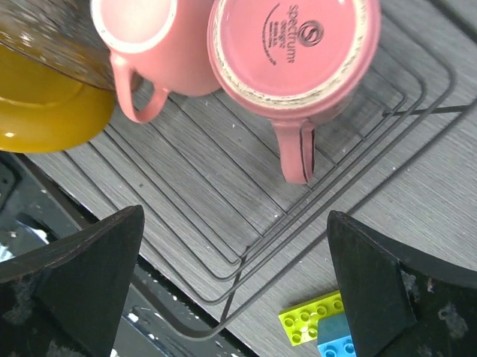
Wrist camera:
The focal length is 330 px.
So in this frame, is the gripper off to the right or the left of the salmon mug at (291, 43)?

Left

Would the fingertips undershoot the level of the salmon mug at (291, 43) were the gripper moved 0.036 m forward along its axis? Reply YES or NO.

YES

